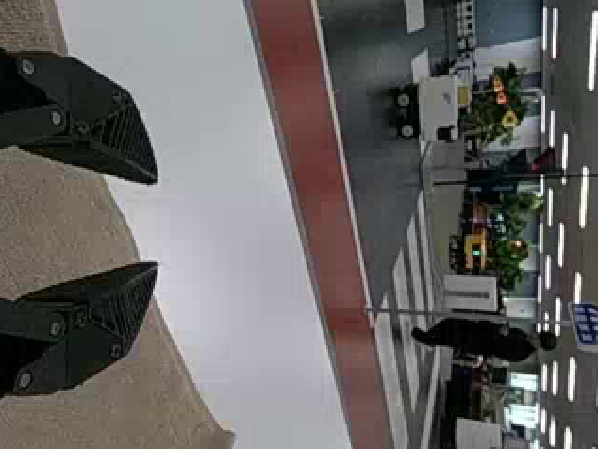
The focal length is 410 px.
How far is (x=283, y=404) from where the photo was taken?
0.511m

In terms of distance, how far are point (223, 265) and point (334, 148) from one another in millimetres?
2733

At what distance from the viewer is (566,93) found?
9.178m

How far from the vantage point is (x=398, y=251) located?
4.972 meters

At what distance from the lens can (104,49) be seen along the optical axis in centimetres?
29.1

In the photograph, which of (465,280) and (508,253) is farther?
(508,253)

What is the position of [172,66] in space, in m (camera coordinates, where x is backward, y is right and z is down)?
(-0.350, -0.109, -0.136)

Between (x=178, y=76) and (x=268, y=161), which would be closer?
(x=178, y=76)

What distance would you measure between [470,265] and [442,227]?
115.3 centimetres

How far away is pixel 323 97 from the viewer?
2.870 meters

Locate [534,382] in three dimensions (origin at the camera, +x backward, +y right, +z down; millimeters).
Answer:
(-9864, 5726, 3832)

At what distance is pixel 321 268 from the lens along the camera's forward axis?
108.45 inches

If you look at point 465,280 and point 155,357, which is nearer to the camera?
point 155,357

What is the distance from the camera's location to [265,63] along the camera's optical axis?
2.119 m

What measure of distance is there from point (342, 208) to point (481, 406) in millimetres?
7321

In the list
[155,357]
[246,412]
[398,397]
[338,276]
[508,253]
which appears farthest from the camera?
[508,253]

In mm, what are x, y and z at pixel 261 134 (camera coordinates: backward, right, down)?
(-475, -44, -104)

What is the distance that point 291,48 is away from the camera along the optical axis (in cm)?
242.3

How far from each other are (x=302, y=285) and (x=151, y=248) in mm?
278

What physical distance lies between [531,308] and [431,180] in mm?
7597

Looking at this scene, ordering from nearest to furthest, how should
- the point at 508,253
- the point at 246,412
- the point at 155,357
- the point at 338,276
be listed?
the point at 155,357 < the point at 246,412 < the point at 338,276 < the point at 508,253

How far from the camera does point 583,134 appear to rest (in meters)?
7.780

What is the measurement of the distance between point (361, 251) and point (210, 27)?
3.251m
